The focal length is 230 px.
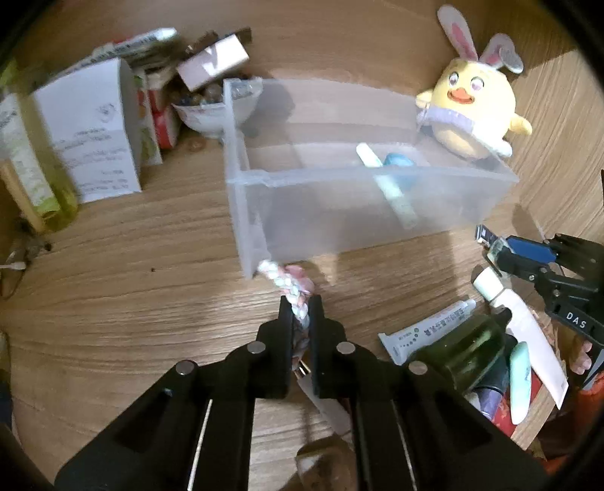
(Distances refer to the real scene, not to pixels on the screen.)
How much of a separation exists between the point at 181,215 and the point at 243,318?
100mm

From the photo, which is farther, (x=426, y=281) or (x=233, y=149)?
(x=426, y=281)

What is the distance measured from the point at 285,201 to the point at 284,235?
1.11 inches

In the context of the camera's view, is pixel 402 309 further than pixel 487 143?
No

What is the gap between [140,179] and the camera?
19.1 centimetres

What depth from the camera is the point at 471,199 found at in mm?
153

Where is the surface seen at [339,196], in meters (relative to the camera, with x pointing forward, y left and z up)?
(0.108, -0.018, 0.023)

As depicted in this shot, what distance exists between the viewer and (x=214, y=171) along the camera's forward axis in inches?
8.04

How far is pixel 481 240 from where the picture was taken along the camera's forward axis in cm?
18.8

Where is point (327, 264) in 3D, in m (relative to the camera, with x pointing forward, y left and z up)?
(0.157, -0.018, -0.013)

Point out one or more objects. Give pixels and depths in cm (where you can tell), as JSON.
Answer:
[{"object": "clear plastic bin", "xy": [362, 212]}, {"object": "yellow bottle", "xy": [38, 178]}, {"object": "white bowl", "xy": [211, 113], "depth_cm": 19.4}, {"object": "pink-white braided band", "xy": [291, 283]}, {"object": "pale green tube", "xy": [393, 193], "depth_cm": 11.8}]

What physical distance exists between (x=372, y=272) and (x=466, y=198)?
0.100 meters

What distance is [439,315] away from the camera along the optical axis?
12.7cm

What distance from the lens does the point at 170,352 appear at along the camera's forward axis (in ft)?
0.356

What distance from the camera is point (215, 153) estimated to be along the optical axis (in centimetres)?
22.4

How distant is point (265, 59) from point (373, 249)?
282 mm

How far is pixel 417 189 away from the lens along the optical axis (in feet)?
0.399

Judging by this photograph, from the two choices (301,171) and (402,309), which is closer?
(301,171)
